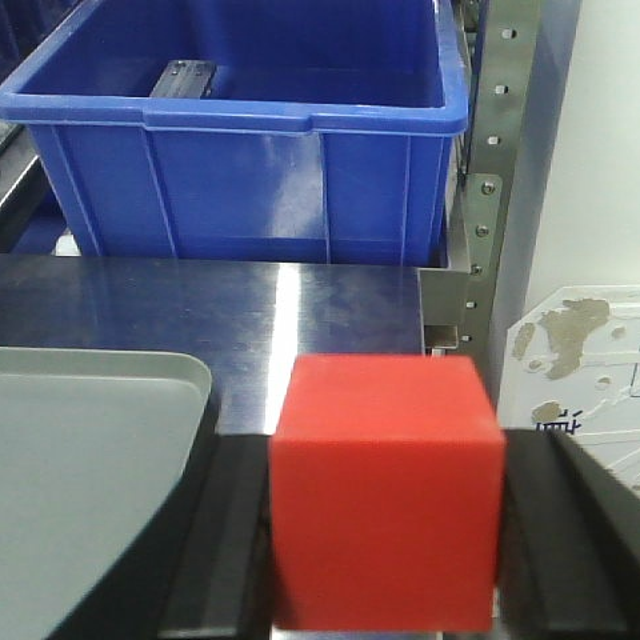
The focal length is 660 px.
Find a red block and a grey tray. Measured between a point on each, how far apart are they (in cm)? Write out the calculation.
Red block: pixel (388, 443), depth ~ 8.6 cm
Grey tray: pixel (75, 440), depth ~ 38.7 cm
Gap across the image ~ 19.1 cm
Depth gap = 38.7 - 8.6 = 30.1 cm
Distance = sqrt(gap across the image**2 + depth gap**2) = sqrt(19.1**2 + 30.1**2) = 35.6 cm
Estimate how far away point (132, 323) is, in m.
0.486
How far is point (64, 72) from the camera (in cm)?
55.6
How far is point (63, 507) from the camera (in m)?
0.350
